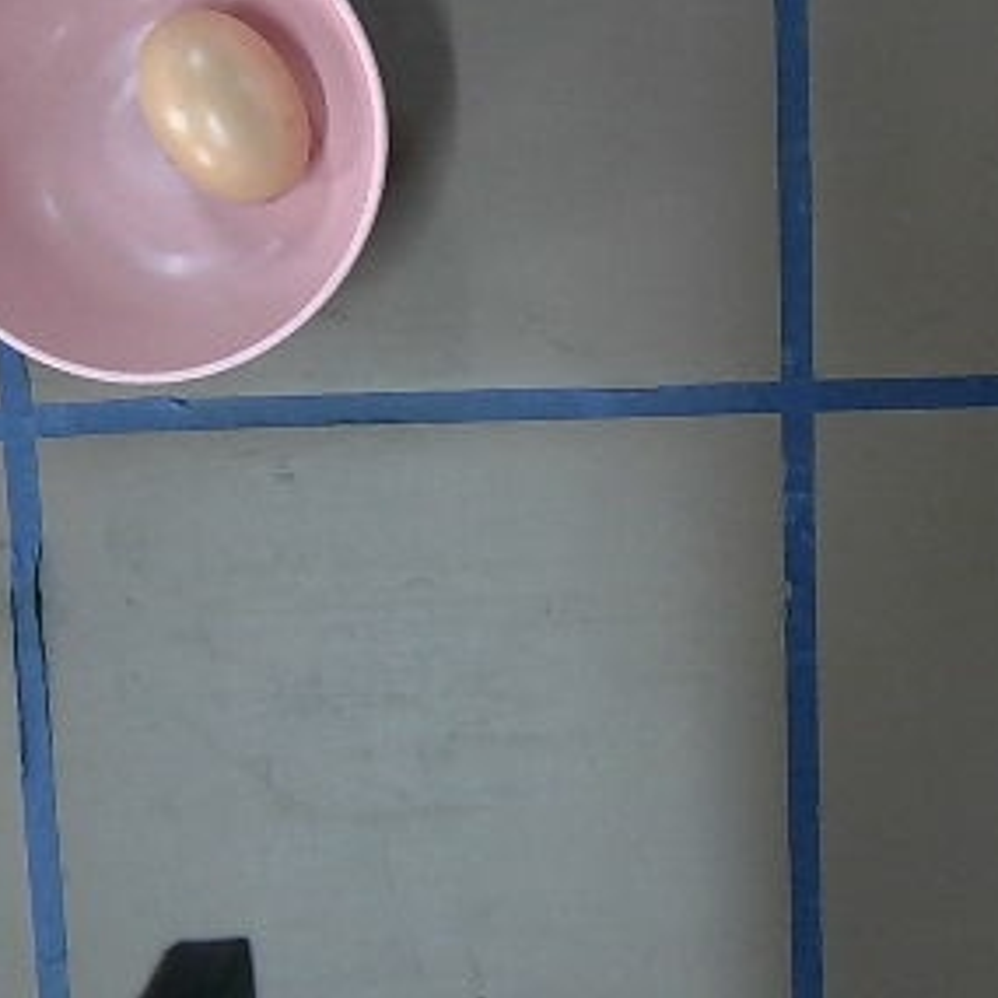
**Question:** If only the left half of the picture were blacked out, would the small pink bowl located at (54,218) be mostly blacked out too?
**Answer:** yes

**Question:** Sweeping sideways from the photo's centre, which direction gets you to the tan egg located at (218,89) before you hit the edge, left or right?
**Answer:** left

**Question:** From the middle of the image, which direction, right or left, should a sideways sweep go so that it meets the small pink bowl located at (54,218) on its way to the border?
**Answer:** left

